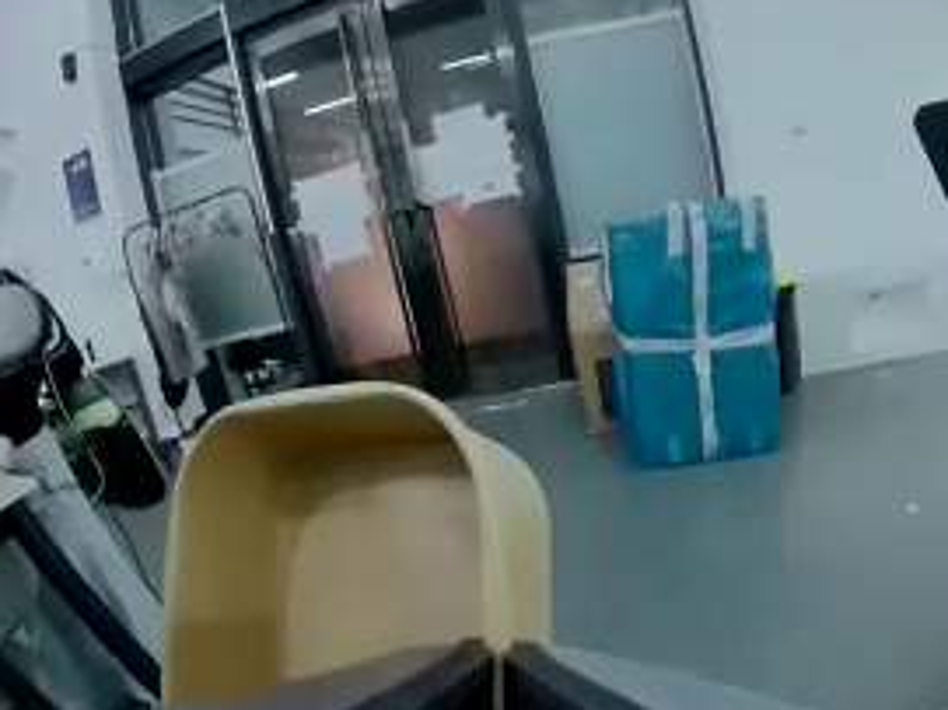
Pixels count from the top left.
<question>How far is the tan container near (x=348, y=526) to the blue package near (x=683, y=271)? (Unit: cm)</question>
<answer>158.4</answer>
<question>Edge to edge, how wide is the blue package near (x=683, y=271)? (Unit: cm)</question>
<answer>48.3</answer>
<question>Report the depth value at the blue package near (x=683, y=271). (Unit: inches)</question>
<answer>61.1</answer>
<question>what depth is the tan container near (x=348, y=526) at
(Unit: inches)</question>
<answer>5.9</answer>
